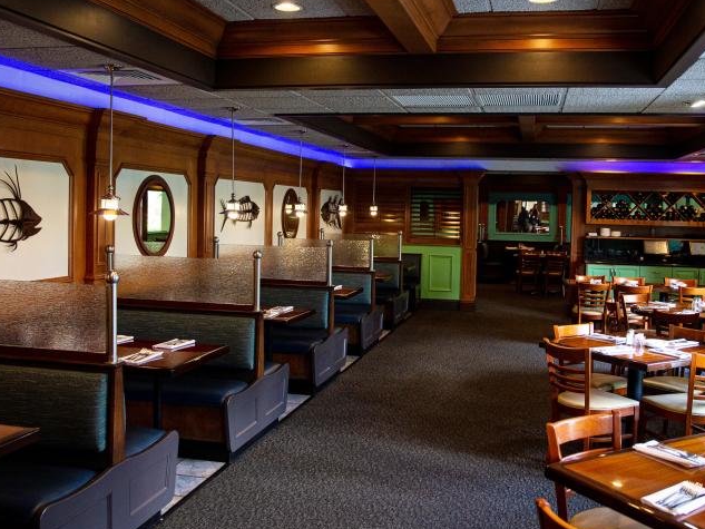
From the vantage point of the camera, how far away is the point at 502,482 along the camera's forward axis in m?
4.67

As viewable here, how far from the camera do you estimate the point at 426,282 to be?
511 inches

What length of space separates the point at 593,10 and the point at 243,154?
214 inches

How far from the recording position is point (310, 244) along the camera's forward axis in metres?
9.05

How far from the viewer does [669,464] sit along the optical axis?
291 centimetres

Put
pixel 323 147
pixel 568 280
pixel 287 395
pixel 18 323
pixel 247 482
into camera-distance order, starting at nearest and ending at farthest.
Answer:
pixel 18 323 → pixel 247 482 → pixel 287 395 → pixel 323 147 → pixel 568 280

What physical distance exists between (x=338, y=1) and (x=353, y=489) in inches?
126

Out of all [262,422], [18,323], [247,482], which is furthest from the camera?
[262,422]

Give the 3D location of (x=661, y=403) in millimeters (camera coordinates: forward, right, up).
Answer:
(4932, 2232, -1004)

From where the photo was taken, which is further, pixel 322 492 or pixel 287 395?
pixel 287 395

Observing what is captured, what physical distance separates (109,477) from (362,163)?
10.3 meters

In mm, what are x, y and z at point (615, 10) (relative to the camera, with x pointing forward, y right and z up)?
(4409, 1743, 1685)

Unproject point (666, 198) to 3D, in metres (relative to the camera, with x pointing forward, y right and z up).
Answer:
(13.41, 6.26, 1.32)

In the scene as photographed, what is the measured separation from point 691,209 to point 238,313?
436 inches

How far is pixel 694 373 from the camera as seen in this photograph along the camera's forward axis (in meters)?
4.62

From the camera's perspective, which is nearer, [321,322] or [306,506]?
[306,506]

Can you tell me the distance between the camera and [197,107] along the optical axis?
6.49 m

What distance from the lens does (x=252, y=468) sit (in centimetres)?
487

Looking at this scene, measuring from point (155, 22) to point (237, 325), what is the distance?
225 centimetres

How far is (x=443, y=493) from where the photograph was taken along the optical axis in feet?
14.7

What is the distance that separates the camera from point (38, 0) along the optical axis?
11.4 ft

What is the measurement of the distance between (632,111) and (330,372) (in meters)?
4.00

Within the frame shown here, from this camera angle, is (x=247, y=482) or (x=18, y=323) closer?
(x=18, y=323)
